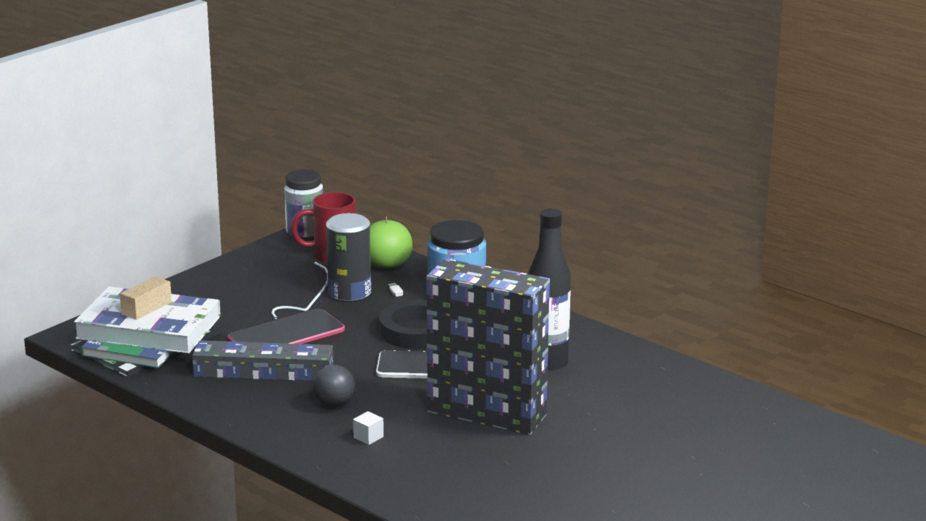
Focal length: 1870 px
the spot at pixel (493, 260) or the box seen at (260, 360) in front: The box seen at (260, 360).
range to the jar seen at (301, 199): 3.02 m.
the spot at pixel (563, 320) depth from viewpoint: 2.62 m.
